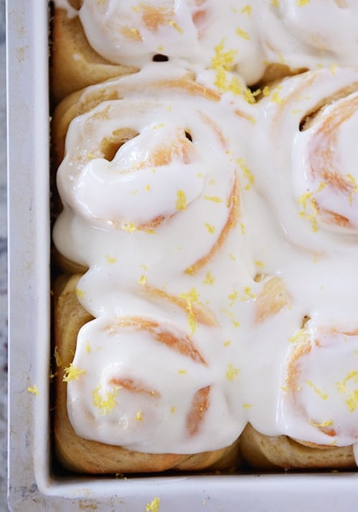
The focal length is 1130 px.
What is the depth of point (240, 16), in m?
0.451
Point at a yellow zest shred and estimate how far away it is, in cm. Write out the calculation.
Location: (189, 307)
Endpoints: (190, 290), (192, 332)
Span in pixels = √((192 - 190)² + (332 - 290)²) = 42 px
Real span ≈ 1.6 cm
Depth = focal length × real span / span in pixels = 1130 × 1.6 / 42 = 43.0 cm
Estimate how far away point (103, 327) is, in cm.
42.2
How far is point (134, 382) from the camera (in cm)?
41.7
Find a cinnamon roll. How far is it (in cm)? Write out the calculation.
Location: (145, 166)
Endpoints: (126, 278), (160, 68)
Span in pixels = √((160 - 126)² + (278 - 68)²) = 213 px
Real span ≈ 8.2 cm
Depth = focal length × real span / span in pixels = 1130 × 8.2 / 213 = 43.5 cm
